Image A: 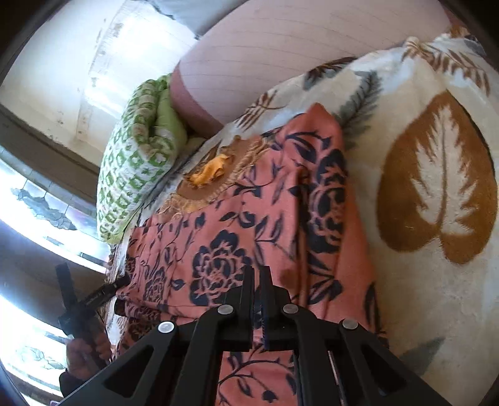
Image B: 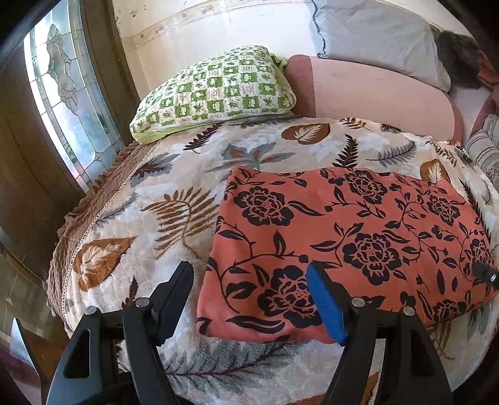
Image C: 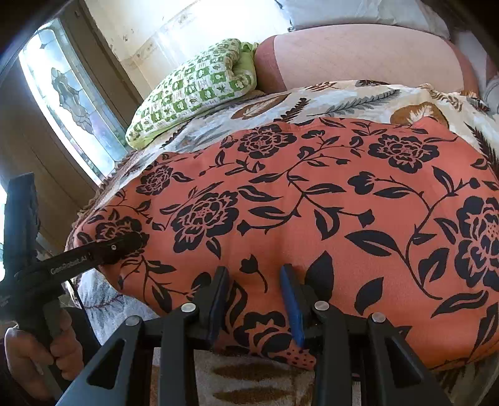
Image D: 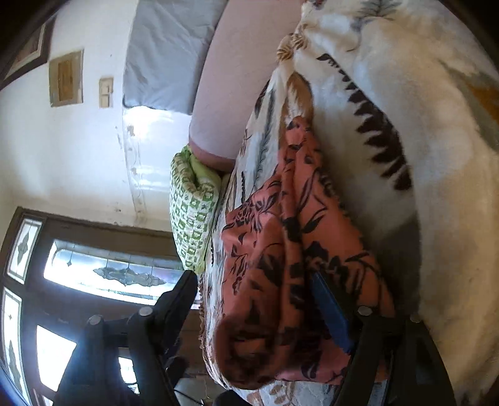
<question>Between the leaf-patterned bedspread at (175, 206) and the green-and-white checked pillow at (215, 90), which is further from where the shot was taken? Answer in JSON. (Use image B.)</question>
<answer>{"value": "green-and-white checked pillow"}</answer>
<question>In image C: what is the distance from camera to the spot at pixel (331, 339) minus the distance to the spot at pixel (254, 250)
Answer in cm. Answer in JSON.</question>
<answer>{"value_cm": -7.1}</answer>
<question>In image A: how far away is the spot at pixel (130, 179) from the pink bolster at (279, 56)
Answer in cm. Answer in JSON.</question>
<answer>{"value_cm": 42.2}</answer>
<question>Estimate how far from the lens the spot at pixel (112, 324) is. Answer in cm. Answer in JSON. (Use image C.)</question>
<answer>{"value_cm": 15.5}</answer>
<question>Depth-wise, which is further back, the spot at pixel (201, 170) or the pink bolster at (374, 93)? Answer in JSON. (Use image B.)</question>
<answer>{"value": "pink bolster at (374, 93)"}</answer>
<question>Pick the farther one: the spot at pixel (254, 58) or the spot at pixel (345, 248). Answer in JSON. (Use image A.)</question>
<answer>{"value": "spot at pixel (254, 58)"}</answer>
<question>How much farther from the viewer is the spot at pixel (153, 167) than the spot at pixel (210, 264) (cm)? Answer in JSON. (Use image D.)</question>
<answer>{"value_cm": 22.2}</answer>
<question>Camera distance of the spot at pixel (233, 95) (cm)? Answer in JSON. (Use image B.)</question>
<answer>{"value_cm": 44.5}</answer>
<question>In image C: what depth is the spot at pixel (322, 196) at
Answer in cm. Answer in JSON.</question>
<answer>{"value_cm": 13.9}</answer>
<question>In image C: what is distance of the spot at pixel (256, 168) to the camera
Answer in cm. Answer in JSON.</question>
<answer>{"value_cm": 19.9}</answer>
